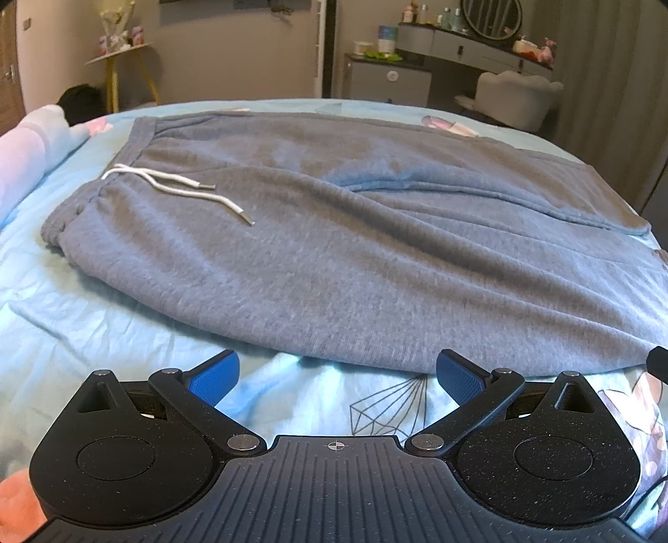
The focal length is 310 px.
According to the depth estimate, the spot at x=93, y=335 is 7.1 in from the camera.
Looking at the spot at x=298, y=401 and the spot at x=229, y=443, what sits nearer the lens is the spot at x=229, y=443.
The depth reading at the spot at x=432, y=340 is 7.5 in.
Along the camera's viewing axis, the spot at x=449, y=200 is 11.2 in out.
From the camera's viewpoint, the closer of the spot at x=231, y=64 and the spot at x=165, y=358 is the spot at x=165, y=358.
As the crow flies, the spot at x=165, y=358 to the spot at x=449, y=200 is 11.0 in.
